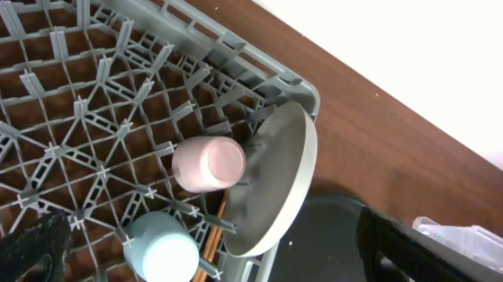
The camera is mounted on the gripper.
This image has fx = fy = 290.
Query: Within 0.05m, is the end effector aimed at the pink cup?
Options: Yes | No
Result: No
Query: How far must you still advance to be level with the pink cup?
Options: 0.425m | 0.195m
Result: 0.195m
